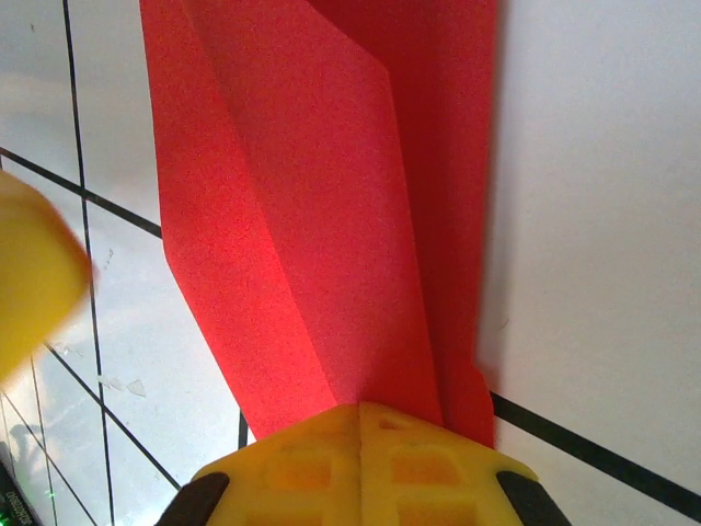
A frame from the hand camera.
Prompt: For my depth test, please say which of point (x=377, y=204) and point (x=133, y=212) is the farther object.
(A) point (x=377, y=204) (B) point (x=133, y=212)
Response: B

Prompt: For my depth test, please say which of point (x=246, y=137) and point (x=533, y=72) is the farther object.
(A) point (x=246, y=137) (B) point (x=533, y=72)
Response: A

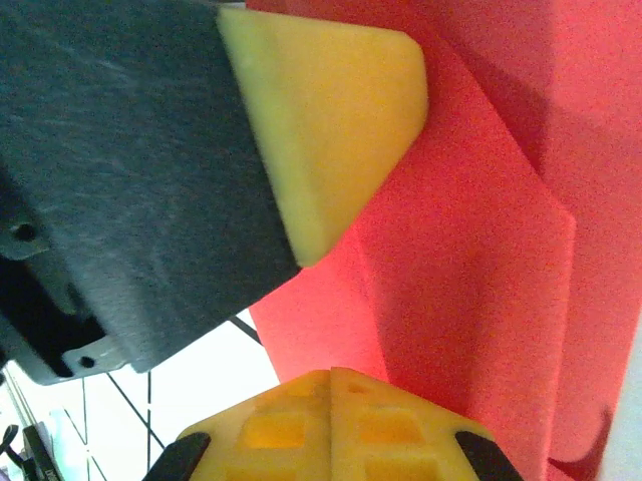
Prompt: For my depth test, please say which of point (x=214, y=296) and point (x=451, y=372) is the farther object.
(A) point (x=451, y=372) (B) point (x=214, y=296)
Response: A

